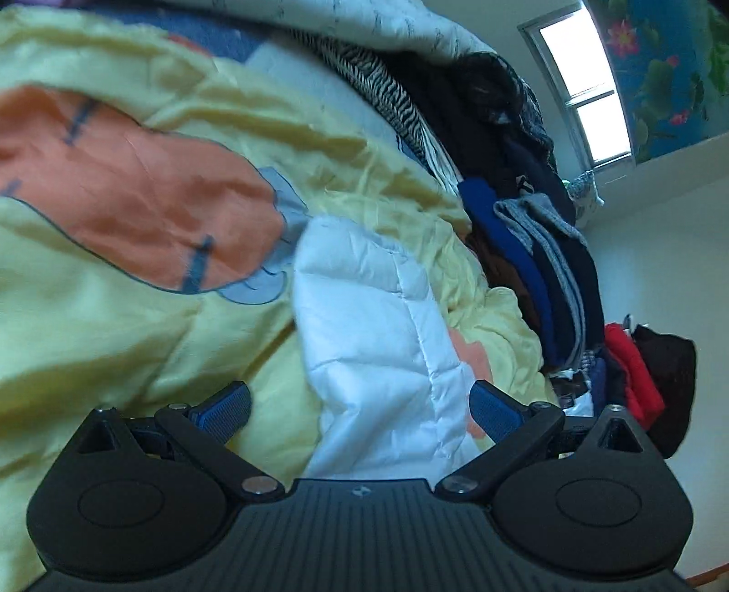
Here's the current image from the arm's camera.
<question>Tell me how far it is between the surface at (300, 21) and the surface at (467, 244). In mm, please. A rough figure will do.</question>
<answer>332</answer>
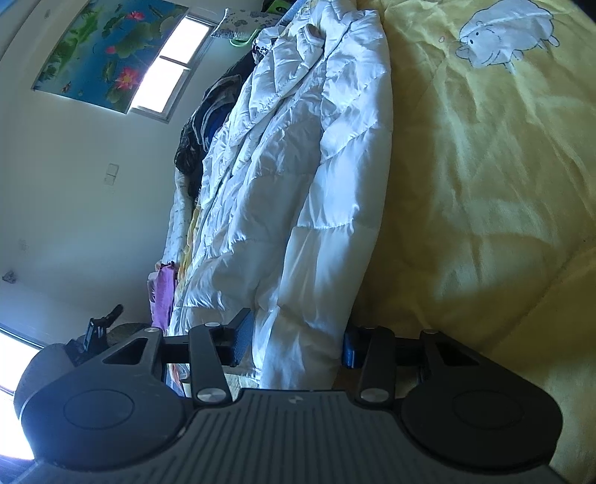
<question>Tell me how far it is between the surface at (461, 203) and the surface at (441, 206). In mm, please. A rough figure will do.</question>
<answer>11</answer>
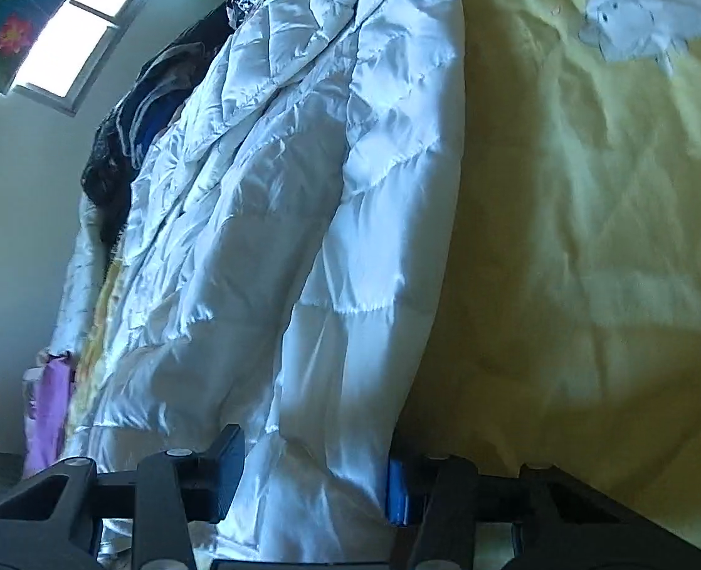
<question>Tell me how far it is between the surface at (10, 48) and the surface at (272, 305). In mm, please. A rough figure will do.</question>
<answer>2536</answer>
